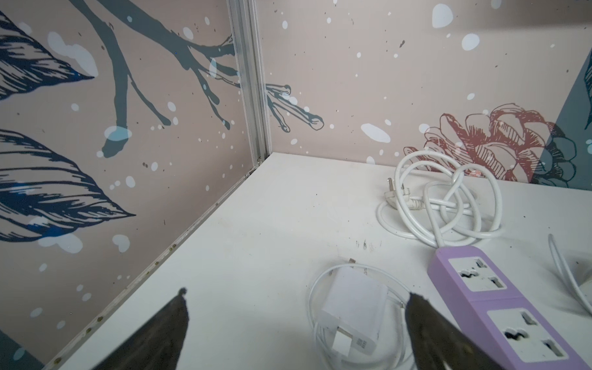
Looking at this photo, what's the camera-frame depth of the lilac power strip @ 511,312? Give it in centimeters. 18.5 centimeters
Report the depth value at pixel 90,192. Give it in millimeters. 254 millimeters
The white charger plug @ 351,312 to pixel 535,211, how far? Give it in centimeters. 33.3 centimeters
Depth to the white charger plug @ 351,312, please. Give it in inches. 7.5 inches
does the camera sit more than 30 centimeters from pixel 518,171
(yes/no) yes
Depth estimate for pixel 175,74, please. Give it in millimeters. 332 millimeters
